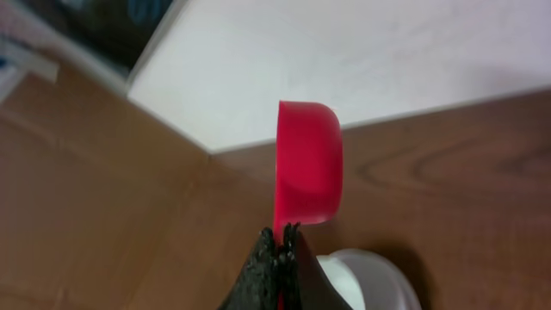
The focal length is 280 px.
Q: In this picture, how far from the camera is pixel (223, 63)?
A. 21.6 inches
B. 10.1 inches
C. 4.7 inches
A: A
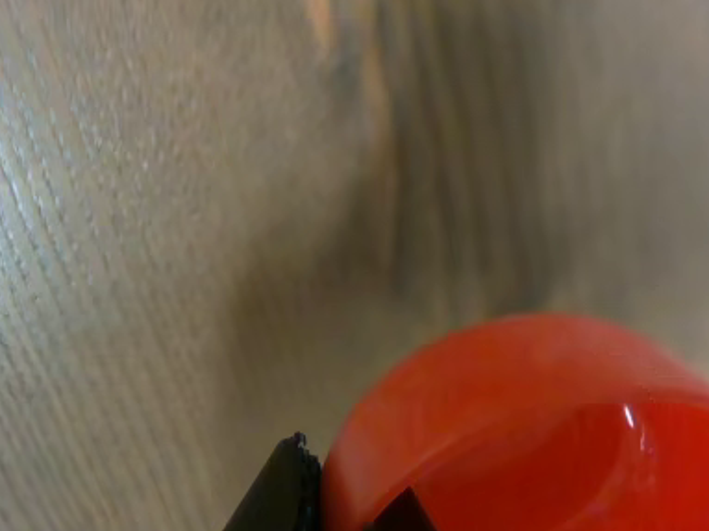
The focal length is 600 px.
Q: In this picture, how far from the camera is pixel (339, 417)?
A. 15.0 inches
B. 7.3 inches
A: B
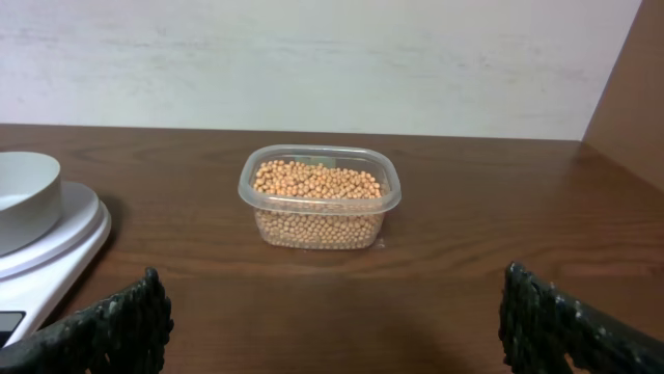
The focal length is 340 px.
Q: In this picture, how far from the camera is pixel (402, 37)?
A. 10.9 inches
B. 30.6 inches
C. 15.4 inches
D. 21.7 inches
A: D
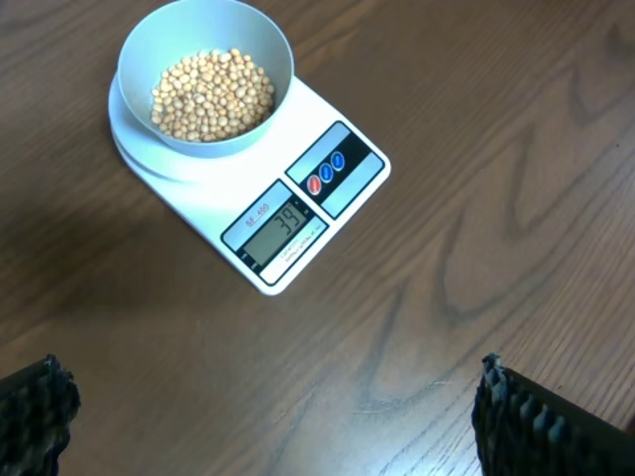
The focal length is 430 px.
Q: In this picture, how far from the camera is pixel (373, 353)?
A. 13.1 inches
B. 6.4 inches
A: A
